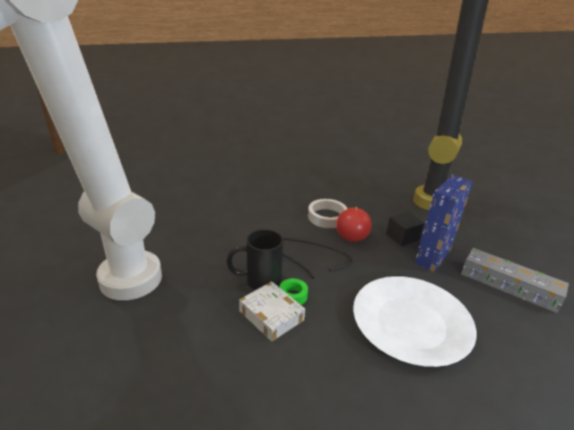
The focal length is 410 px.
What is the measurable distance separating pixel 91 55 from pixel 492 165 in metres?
2.173

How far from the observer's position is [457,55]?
33.88 inches

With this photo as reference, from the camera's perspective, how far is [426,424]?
55.8 centimetres

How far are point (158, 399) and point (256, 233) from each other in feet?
1.040

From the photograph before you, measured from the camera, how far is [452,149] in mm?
941

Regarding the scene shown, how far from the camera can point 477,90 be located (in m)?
2.030

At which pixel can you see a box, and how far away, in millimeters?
(272, 311), 683 millimeters

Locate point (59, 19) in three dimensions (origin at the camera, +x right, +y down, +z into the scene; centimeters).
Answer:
(-26.3, -22.7, 47.6)

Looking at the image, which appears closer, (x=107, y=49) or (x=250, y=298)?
(x=250, y=298)

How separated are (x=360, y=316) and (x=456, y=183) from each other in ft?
1.062

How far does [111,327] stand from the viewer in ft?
2.220

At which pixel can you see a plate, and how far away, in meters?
[414, 321], 0.712 meters

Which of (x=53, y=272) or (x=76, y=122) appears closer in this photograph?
(x=76, y=122)

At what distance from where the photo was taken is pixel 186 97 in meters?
1.744

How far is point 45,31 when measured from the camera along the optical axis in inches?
19.01

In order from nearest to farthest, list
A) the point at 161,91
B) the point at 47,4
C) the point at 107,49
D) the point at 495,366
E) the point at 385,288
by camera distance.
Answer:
the point at 47,4, the point at 495,366, the point at 385,288, the point at 161,91, the point at 107,49

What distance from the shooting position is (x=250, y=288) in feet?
2.527

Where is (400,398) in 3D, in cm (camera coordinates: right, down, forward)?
(16.3, 26.3, 59.0)

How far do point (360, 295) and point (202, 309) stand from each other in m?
0.283
